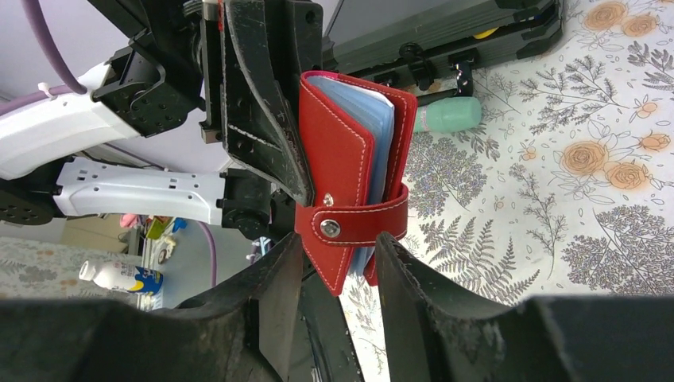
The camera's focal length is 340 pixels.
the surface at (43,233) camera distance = 198.3 cm
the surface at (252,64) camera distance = 19.8 cm
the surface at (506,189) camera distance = 38.8 cm
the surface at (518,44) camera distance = 40.9 cm
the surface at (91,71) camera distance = 32.0 cm
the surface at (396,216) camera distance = 16.0 cm
